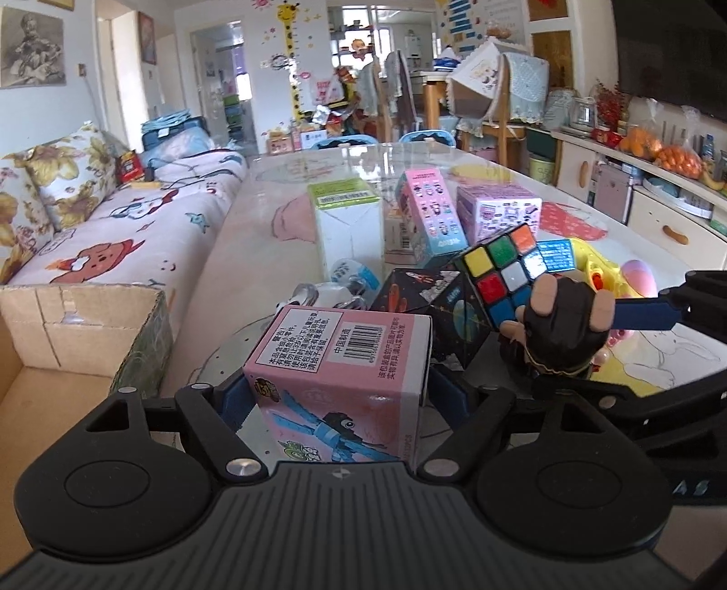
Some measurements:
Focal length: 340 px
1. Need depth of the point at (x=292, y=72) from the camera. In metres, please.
approximately 3.344 metres
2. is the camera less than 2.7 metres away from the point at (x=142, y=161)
yep
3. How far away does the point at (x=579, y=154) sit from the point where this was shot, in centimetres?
approximately 110.7 centimetres
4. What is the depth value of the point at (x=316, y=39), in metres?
approximately 3.163 metres
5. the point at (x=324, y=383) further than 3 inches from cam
yep
